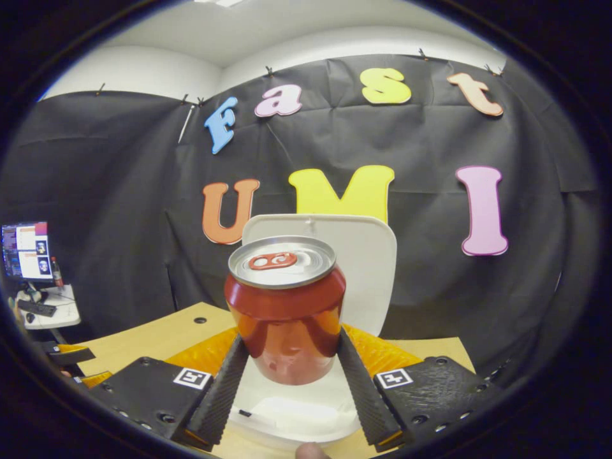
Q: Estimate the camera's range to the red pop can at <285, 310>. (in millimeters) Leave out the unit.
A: 77
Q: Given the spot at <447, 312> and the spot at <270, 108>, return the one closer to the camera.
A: spot at <447, 312>
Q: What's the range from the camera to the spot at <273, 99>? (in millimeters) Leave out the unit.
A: 733
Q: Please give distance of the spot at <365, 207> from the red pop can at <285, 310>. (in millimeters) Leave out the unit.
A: 568
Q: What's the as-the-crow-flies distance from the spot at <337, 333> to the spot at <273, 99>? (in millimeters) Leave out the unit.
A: 982
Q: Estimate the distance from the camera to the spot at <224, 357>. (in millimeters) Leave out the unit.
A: 81
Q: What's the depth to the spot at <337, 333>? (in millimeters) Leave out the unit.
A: 105
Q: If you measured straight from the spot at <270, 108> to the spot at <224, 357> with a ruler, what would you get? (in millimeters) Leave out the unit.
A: 956
